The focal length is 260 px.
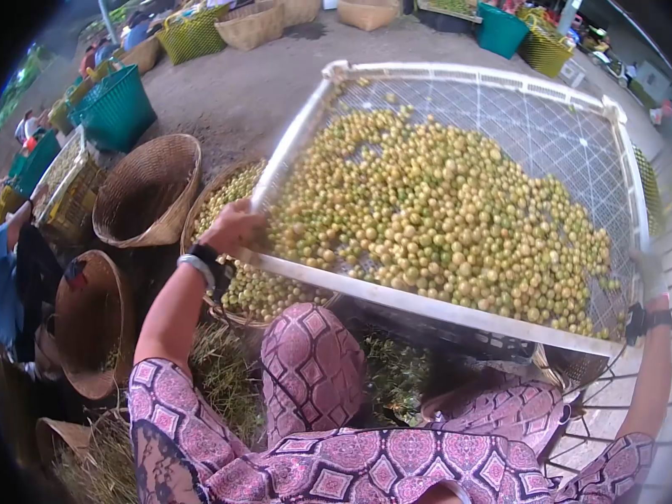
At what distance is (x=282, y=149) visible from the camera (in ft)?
1.725

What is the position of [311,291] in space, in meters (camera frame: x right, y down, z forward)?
(-0.059, 0.094, 0.614)

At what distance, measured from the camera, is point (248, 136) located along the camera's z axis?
3.519ft

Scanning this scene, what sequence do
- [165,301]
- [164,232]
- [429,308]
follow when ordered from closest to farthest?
1. [165,301]
2. [429,308]
3. [164,232]

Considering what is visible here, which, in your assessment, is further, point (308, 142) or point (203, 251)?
point (308, 142)

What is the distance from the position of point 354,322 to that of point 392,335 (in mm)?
125

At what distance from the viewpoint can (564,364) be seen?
0.630 metres

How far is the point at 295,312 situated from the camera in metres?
0.349

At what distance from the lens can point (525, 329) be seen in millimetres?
279

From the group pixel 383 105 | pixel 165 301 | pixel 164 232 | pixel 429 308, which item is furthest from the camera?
pixel 164 232

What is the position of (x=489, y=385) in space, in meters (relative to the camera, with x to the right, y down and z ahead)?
(0.388, 0.341, 0.508)

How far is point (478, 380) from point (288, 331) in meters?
0.567

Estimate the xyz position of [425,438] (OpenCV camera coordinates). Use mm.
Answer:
(85, 184, 194)

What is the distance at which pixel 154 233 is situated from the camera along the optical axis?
27.19 inches

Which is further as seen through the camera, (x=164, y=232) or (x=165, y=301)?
(x=164, y=232)

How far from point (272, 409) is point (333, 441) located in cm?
18.4

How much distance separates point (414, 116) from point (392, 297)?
1.318ft

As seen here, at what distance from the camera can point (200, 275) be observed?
0.339 m

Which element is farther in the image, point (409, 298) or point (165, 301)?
point (409, 298)

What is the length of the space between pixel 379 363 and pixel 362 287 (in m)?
0.443

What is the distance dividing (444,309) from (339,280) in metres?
0.156

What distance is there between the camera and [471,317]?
0.307 meters

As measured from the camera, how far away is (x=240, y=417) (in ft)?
1.888
